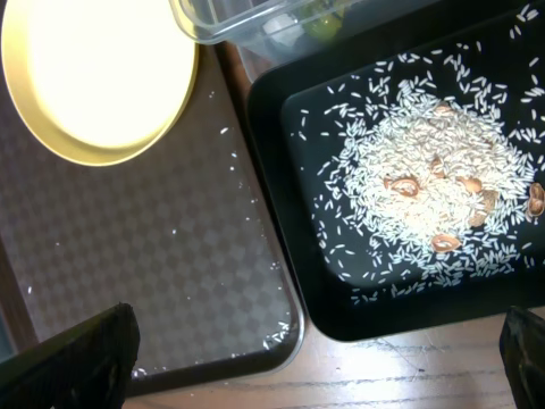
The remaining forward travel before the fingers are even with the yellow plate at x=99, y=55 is 0.26 m.
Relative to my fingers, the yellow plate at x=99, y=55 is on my left.
